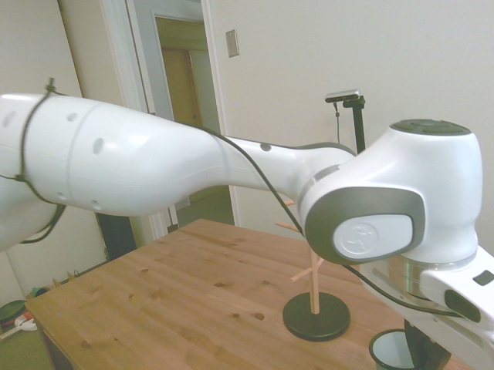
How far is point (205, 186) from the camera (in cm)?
35.6
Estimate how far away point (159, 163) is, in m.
0.28
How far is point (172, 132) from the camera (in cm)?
29.5
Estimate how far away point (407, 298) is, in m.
0.38
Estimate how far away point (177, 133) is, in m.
0.30
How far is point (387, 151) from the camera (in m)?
0.29
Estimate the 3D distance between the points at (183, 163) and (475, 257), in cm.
30.6
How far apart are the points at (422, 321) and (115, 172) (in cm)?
38.6
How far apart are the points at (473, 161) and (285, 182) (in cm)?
20.0
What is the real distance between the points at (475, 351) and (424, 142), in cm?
22.6
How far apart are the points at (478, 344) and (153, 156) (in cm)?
37.0
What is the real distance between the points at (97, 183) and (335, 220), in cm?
21.8
